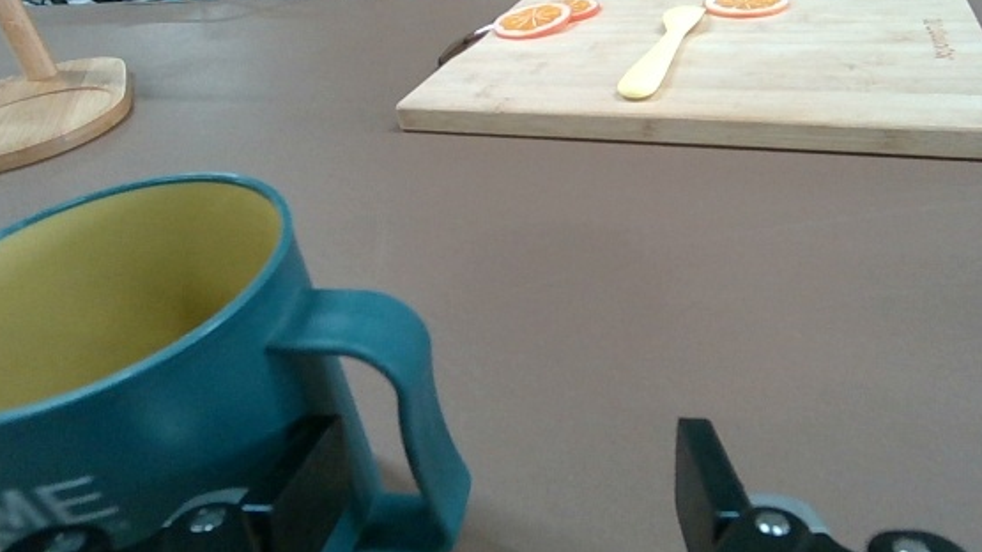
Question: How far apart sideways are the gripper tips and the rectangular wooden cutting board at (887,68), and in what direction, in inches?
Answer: Right: 7.7 inches

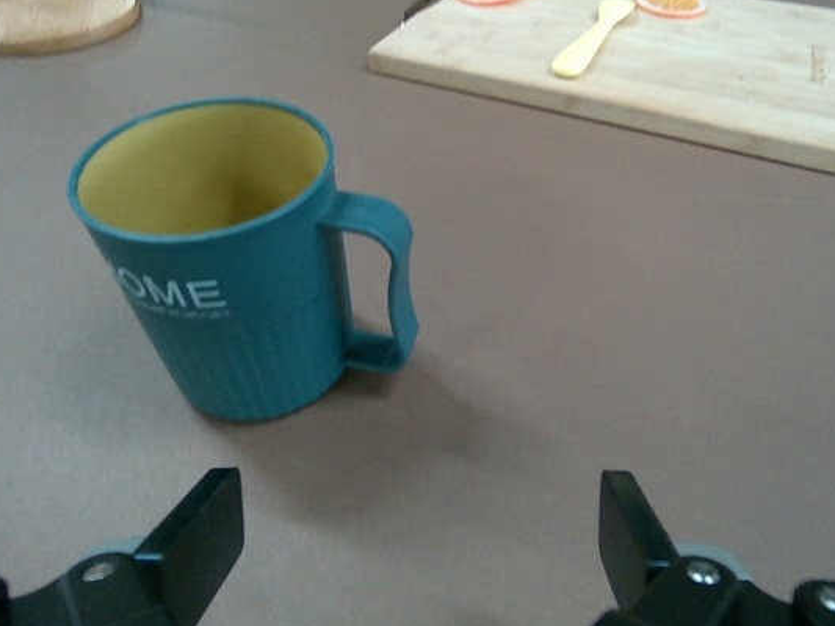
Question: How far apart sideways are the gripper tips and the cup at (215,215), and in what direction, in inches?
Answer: Left: 3.6 inches

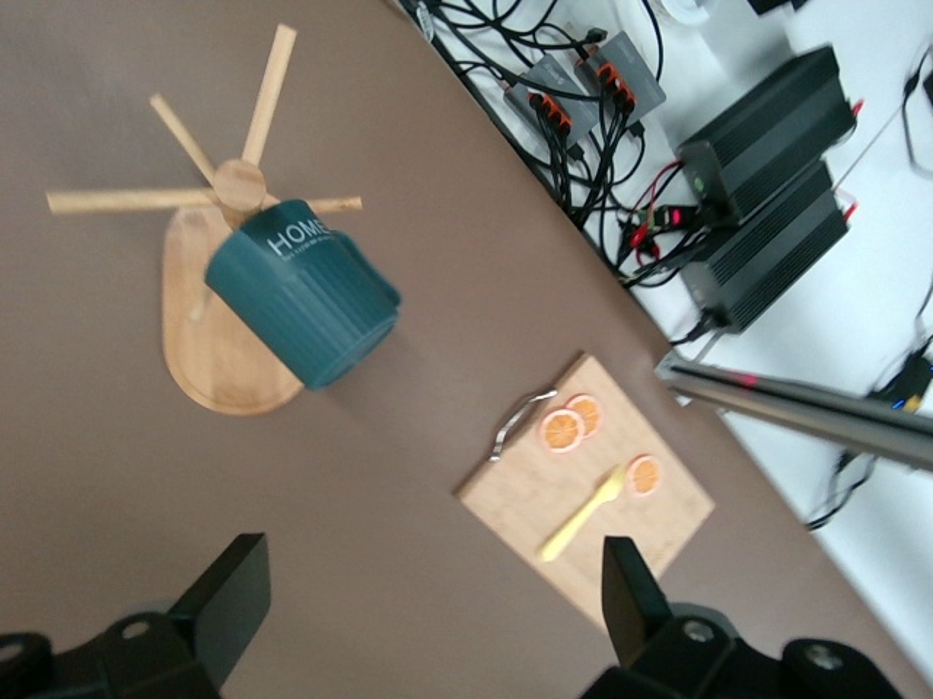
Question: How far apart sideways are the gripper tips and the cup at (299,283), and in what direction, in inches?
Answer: Left: 3.5 inches

